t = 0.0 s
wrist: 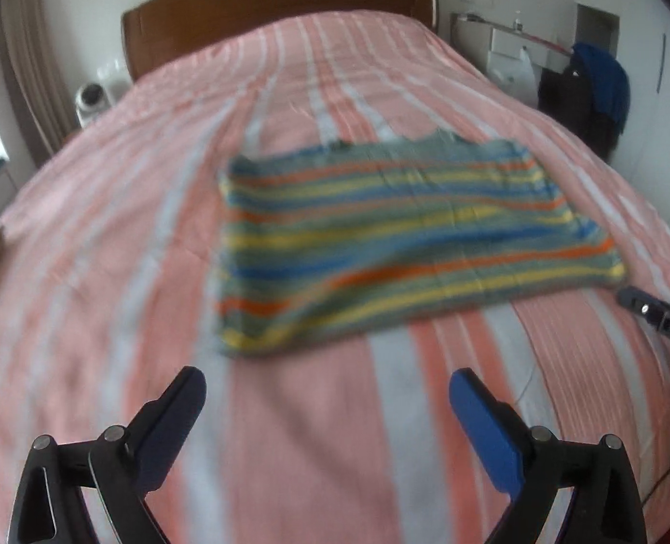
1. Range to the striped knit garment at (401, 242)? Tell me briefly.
Estimated at 22 cm.
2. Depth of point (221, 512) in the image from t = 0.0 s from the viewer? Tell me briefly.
11 cm from the camera.
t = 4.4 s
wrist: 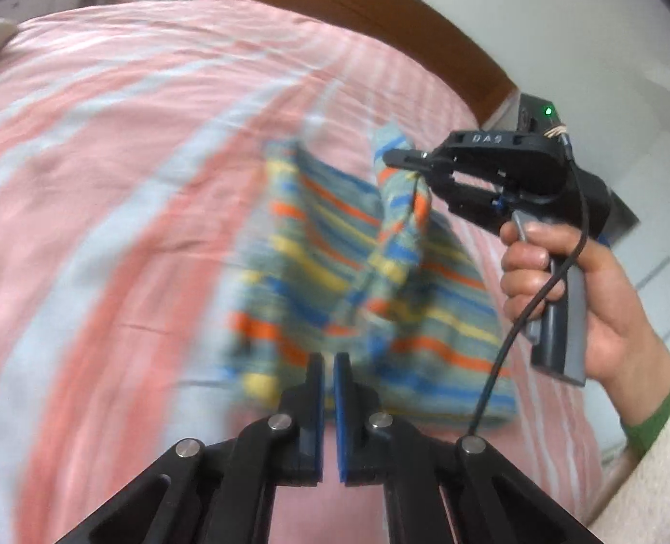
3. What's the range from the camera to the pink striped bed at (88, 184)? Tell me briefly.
About 13 cm.
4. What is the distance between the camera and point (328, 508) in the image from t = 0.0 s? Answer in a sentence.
The camera is 11 cm from point (328, 508) in the image from t = 0.0 s.
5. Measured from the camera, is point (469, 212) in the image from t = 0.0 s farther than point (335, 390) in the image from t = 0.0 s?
Yes.
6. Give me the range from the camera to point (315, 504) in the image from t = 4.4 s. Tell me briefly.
Estimated at 10 cm.
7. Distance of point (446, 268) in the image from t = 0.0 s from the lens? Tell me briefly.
21 cm or so.
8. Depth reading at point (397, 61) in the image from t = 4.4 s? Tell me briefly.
Approximately 112 cm.
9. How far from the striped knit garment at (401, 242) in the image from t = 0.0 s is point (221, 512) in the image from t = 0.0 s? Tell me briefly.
Best guess: 21 cm.
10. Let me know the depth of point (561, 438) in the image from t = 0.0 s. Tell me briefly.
12 cm from the camera.
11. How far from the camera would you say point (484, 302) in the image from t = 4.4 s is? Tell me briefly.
Close to 30 cm.
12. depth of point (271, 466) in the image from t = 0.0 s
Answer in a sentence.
I'd estimate 12 cm.
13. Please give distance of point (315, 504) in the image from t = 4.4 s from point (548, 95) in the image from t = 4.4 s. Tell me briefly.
Straight line: 234 cm.
